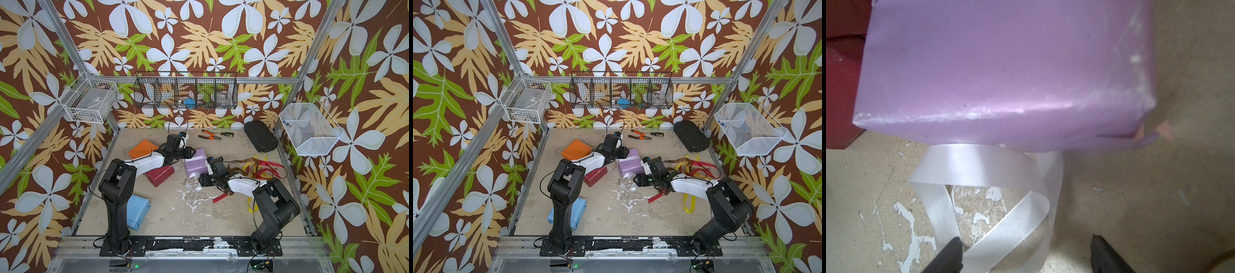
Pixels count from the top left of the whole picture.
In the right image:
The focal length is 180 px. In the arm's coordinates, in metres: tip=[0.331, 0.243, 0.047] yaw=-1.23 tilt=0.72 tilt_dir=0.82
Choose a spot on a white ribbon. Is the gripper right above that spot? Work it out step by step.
White ribbon: pixel (1006, 225)
Spot straight below the gripper: (1046, 229)
Offset right in the picture ≈ -0.030 m
Offset up in the picture ≈ 0.000 m
Picture right, in the arm's axes = (cos(yaw), sin(yaw)) = (cos(-1.23), sin(-1.23)) = (0.334, -0.942)
Picture up, in the arm's axes = (-sin(yaw), cos(yaw)) = (0.942, 0.334)
Move = offset right * picture right + offset up * picture up = -0.030 * (0.334, -0.942) + 0.000 * (0.942, 0.334) = (-0.010, 0.028) m
Target = tip + move = (0.331, 0.243) + (-0.010, 0.028) = (0.321, 0.271) m
Length of the move = sqrt((-0.010)^2 + 0.028^2) = 0.030 m
Lined up (within 0.02 m)? 0.030 >= 0.02, so no
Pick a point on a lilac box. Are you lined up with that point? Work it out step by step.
Lilac box: pixel (1006, 60)
Spot straight below the gripper: (1046, 229)
Offset right in the picture ≈ 0.008 m (as if seen from straight overhead; perspective puts the point's pixel left of the landing spot)
Offset up in the picture ≈ 0.073 m
Picture right, in the arm's axes = (cos(yaw), sin(yaw)) = (cos(-1.23), sin(-1.23)) = (0.334, -0.942)
Picture up, in the arm's axes = (-sin(yaw), cos(yaw)) = (0.942, 0.334)
Move = offset right * picture right + offset up * picture up = 0.008 * (0.334, -0.942) + 0.073 * (0.942, 0.334) = (0.071, 0.017) m
Target = tip + move = (0.331, 0.243) + (0.071, 0.017) = (0.402, 0.260) m
Length of the move = sqrt(0.071^2 + 0.017^2) = 0.073 m
Lined up (within 0.02 m)? 0.073 >= 0.02, so no
